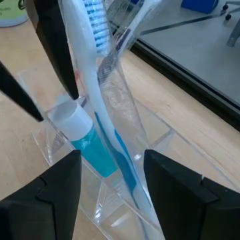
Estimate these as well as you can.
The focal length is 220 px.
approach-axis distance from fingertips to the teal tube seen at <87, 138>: 54 millimetres.
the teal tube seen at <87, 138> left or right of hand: Left.
